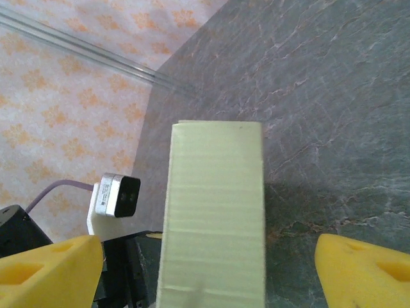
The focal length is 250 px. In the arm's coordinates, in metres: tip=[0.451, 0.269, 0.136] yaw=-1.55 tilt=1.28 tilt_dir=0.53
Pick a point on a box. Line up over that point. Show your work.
Box: pixel (214, 219)
Going straight down, the gripper lands at: (225, 248)
Error right in the image ≈ -0.001 m
Error up in the image ≈ 0.011 m
Image right, in the arm's axes = (cos(yaw), sin(yaw)) = (cos(-1.55), sin(-1.55)) = (0.021, -1.000)
Image up, in the arm's axes = (-sin(yaw), cos(yaw)) = (1.000, 0.021)
Move = error right × image right + error up × image up = -0.001 × (0.021, -1.000) + 0.011 × (1.000, 0.021) = (0.011, 0.001) m
Goal = tip + move = (0.451, 0.269) + (0.011, 0.001) = (0.462, 0.270) m
Distance to move = √(0.011² + 0.001²) = 0.011 m
Lined up before the move (within 0.02 m)? 0.011 < 0.02, so yes
